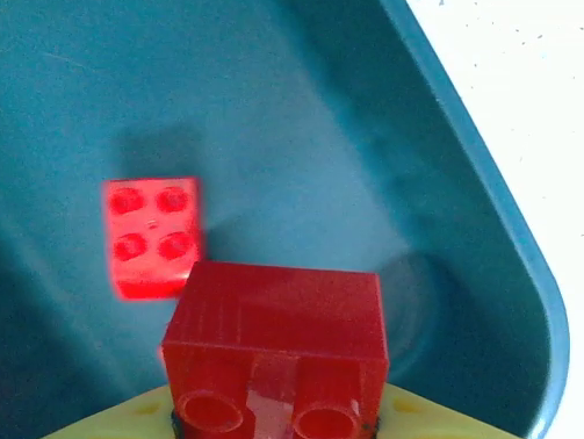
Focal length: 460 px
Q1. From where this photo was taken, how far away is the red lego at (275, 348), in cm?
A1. It's 5.8 cm away.

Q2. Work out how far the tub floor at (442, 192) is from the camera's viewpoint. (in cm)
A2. Maybe 14.0 cm.

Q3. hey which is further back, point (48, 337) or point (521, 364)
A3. Point (48, 337) lies farther out.

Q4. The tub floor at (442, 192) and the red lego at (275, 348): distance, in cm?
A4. That's roughly 9.8 cm.

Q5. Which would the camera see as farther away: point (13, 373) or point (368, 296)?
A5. Point (13, 373) is more distant.

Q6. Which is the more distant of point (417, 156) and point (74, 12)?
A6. I'd go with point (74, 12).

